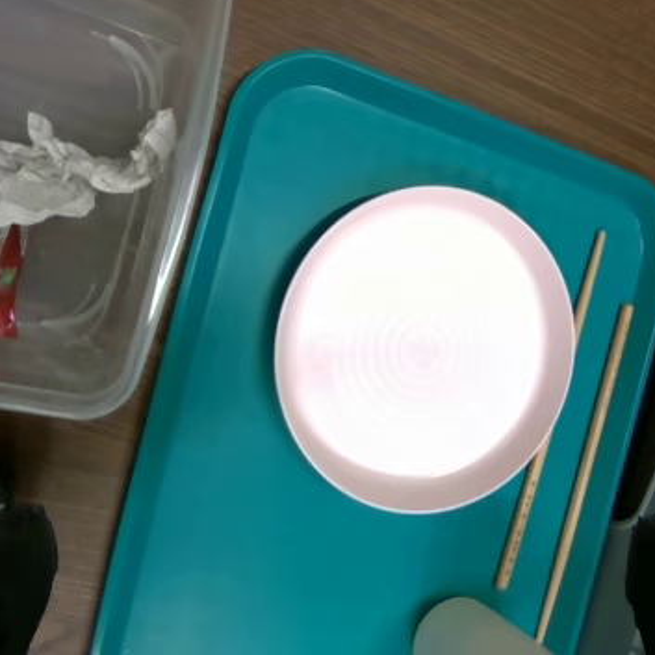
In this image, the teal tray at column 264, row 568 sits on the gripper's left.
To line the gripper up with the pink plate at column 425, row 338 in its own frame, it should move 49 millimetres to the right and 93 millimetres down.
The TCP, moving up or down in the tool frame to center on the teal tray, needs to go 204 millimetres down.
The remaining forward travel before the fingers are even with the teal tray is 175 millimetres.
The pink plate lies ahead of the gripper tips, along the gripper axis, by 246 millimetres.
